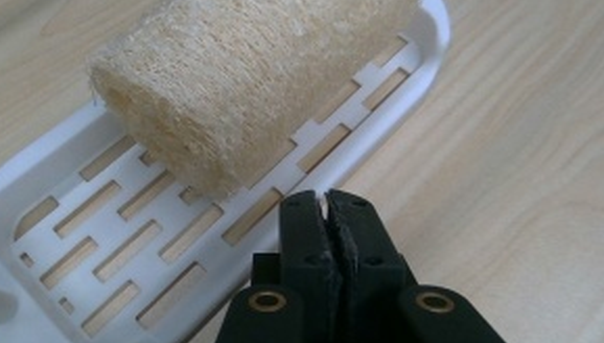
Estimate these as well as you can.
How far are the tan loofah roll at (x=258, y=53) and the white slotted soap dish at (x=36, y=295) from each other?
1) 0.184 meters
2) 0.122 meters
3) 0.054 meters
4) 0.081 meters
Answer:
4
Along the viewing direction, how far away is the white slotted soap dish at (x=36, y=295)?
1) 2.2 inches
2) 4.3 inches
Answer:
2
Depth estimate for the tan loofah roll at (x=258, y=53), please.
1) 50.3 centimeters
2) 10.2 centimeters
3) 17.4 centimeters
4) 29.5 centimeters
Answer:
2
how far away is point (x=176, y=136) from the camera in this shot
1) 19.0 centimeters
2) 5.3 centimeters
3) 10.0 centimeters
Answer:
3
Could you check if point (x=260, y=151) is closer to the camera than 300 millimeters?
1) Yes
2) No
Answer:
1
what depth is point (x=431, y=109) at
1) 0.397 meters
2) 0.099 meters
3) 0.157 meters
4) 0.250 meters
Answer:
3
